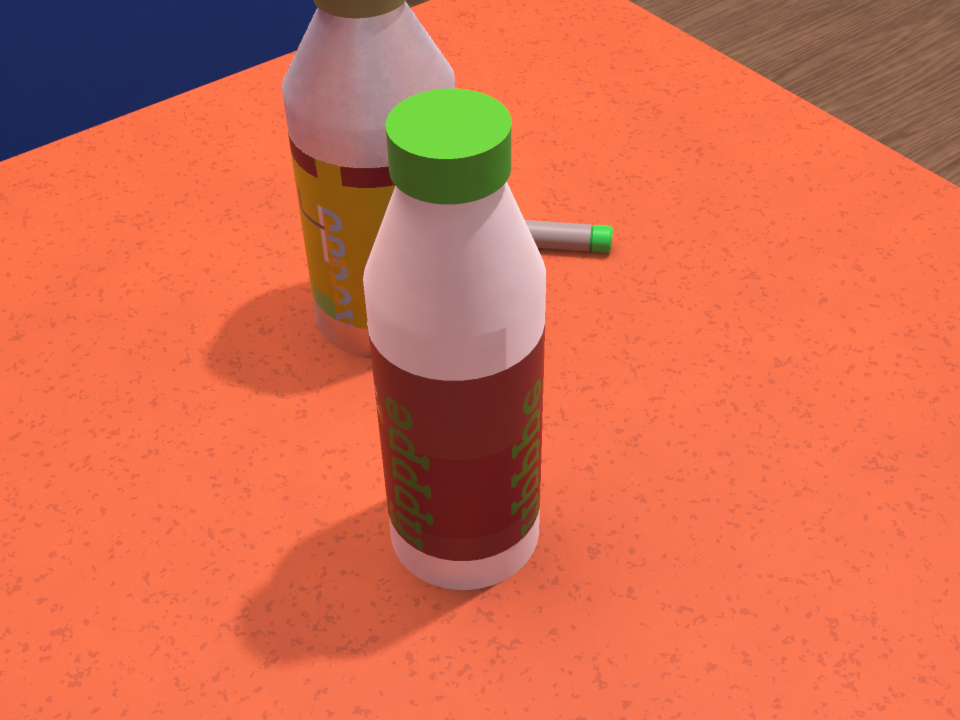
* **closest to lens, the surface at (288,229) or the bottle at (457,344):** the bottle at (457,344)
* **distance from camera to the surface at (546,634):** 371 millimetres
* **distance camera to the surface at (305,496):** 411 millimetres
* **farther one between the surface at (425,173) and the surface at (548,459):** the surface at (548,459)
